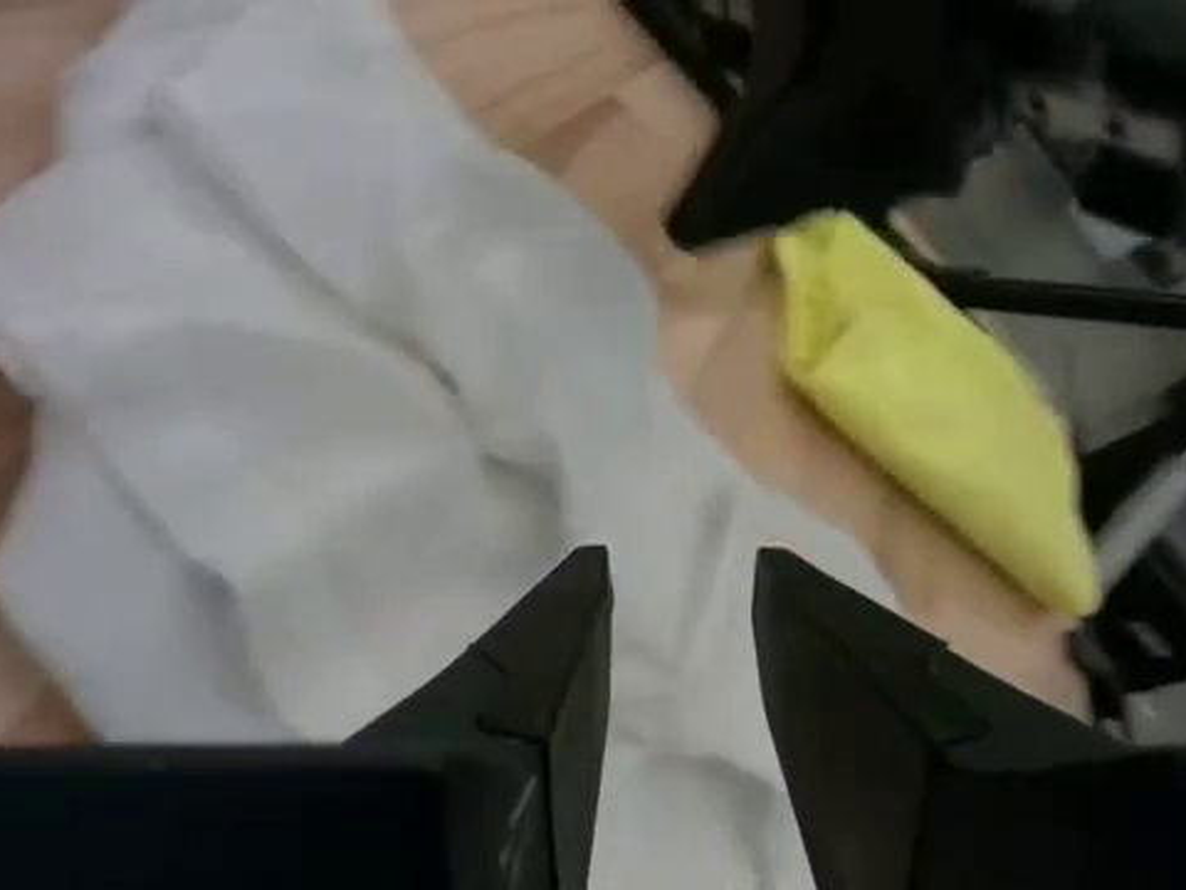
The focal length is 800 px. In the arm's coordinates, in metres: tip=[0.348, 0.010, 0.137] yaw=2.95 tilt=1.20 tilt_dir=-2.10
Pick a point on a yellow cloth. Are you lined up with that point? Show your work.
Yellow cloth: at (895, 367)
Where the gripper would land, going straight down: (305, 826)
Gap right in the image ≈ 0.255 m
Gap up in the image ≈ 0.288 m
Image right, in the arm's axes = (cos(yaw), sin(yaw)) = (cos(2.95), sin(2.95)) = (-0.982, 0.190)
Image up, in the arm's axes = (-sin(yaw), cos(yaw)) = (-0.190, -0.982)
Move = gap right × image right + gap up × image up = 0.255 × (-0.982, 0.190) + 0.288 × (-0.190, -0.982) = (-0.305, -0.234) m
Goal = tip + move = (0.348, 0.010) + (-0.305, -0.234) = (0.043, -0.224) m
Length of the move = √((-0.305)² + (-0.234)²) = 0.384 m
Lined up (within 0.02 m)? 0.384 ≥ 0.02, so no
